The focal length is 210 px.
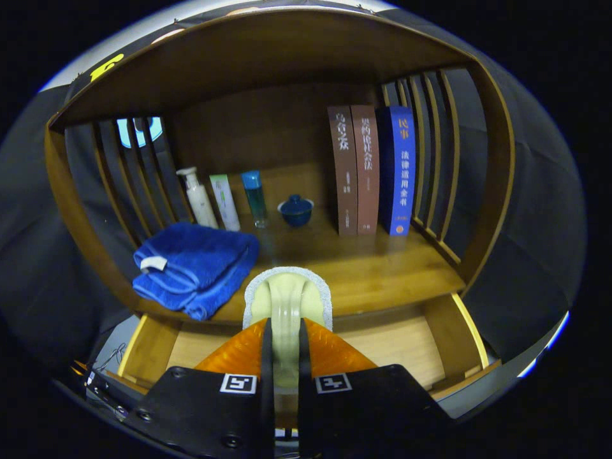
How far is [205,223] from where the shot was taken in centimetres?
43.4

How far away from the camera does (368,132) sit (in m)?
0.288

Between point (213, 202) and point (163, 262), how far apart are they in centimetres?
26.3

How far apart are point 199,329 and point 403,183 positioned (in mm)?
487

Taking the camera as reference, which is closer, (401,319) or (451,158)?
(451,158)

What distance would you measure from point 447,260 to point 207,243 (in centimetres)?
38.9

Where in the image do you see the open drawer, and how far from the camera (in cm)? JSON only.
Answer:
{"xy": [384, 341], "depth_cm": 28.3}

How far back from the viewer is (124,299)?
0.715ft

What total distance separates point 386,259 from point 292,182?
30.1 cm

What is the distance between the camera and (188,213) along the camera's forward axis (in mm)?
478

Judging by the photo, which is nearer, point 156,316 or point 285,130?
point 156,316

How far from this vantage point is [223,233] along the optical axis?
32.6cm

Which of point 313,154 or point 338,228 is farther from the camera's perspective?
point 313,154

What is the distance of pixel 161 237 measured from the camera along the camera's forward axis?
0.298 meters

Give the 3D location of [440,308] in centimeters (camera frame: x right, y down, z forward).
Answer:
(22.3, 14.1, 26.3)

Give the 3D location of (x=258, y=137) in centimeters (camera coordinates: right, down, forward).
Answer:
(-10.4, -24.5, 42.9)

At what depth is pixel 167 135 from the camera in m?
0.382

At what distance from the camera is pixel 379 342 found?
0.934 feet
